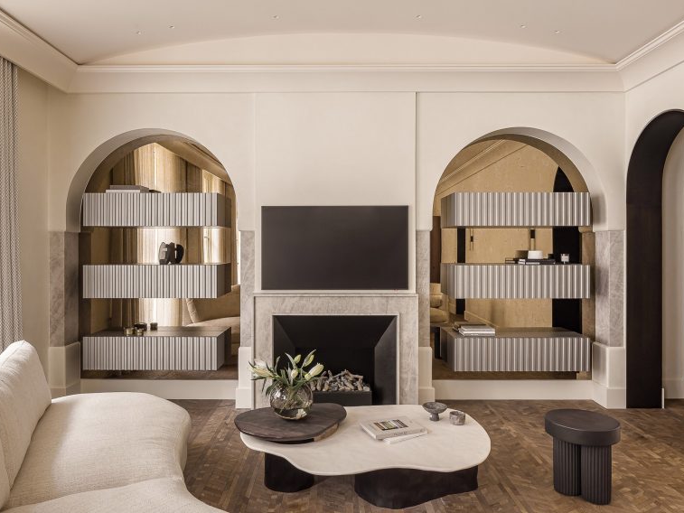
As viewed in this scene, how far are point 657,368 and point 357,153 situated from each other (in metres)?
3.11

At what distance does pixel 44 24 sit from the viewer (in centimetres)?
368

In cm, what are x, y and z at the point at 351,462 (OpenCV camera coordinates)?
(5, 101, 255)

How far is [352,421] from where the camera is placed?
3.10 metres

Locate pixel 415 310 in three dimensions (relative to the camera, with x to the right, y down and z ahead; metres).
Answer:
(0.61, 0.45, 4.35)

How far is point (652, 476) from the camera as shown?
3.14 metres

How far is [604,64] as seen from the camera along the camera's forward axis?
14.5ft

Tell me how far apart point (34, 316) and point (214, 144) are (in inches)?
81.0

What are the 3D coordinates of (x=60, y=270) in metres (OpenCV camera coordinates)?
(-2.44, 0.12, 4.50)

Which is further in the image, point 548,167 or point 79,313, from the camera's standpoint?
point 548,167

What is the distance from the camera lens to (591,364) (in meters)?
4.71

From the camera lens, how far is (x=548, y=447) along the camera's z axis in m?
3.58

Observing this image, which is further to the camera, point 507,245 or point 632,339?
point 507,245

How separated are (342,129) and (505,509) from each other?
3076 mm

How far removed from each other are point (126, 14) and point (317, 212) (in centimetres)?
201

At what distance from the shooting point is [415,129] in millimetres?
4462

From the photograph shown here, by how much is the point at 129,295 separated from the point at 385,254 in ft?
7.40

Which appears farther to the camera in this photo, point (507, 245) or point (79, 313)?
point (507, 245)

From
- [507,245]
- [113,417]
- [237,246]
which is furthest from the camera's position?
[237,246]

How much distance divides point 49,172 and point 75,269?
872 mm

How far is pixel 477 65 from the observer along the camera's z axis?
431cm

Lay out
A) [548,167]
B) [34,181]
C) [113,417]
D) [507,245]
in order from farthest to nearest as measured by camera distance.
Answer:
1. [507,245]
2. [548,167]
3. [34,181]
4. [113,417]

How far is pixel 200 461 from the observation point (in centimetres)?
332
